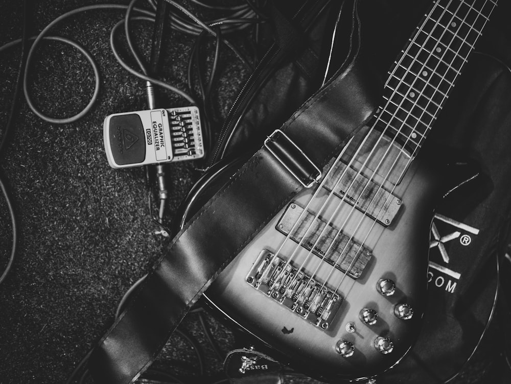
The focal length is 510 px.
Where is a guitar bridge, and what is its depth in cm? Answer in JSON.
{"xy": [294, 289], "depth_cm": 58.3}
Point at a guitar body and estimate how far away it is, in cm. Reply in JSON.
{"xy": [355, 293], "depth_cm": 60.3}
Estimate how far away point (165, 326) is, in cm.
56.8
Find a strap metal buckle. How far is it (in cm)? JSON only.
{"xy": [292, 158], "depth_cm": 56.5}
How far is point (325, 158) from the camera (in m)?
0.576
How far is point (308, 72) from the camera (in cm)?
65.6
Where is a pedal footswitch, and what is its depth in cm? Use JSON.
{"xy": [153, 137], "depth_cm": 65.6}
